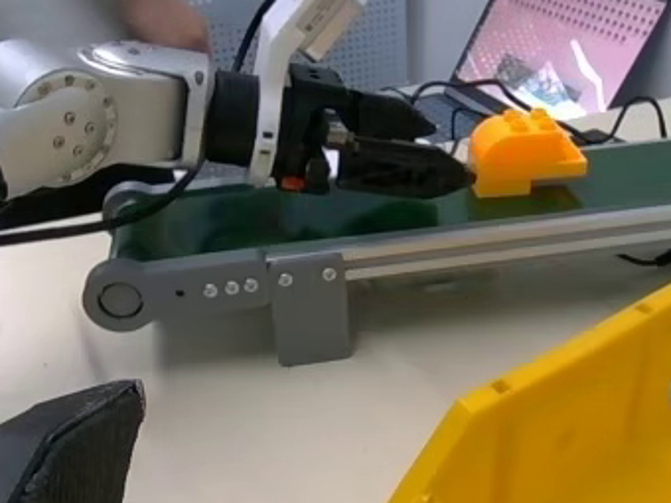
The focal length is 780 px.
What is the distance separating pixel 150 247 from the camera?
42.3cm

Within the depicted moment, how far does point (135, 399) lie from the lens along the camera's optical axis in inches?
3.93

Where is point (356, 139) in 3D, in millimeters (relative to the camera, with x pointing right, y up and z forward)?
(11, 59, 421)

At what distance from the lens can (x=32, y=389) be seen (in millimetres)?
436

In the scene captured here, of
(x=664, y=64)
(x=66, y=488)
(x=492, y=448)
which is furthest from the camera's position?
(x=664, y=64)

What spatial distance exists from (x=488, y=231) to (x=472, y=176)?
4.0 centimetres

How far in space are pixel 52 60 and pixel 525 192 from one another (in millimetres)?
265

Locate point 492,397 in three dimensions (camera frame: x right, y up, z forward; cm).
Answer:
(5.8, -5.4, 28.6)

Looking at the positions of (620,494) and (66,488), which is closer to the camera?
(66,488)

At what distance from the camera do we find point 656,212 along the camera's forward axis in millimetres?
433

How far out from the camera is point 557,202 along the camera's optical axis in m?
0.447

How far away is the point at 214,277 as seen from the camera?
40.4cm

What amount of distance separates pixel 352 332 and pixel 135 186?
0.152 meters

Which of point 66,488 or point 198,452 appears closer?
point 66,488

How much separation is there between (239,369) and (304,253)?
80mm

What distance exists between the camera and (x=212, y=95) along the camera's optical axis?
40.9cm

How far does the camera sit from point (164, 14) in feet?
2.614

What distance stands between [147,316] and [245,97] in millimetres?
126

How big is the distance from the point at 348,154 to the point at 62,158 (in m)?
0.143

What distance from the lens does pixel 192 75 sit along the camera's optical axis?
15.73 inches

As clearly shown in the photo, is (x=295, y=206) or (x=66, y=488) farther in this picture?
(x=295, y=206)

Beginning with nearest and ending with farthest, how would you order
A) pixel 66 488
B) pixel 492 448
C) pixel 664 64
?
pixel 66 488, pixel 492 448, pixel 664 64

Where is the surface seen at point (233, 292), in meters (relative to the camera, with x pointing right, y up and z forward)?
(-0.054, -0.022, 0.409)
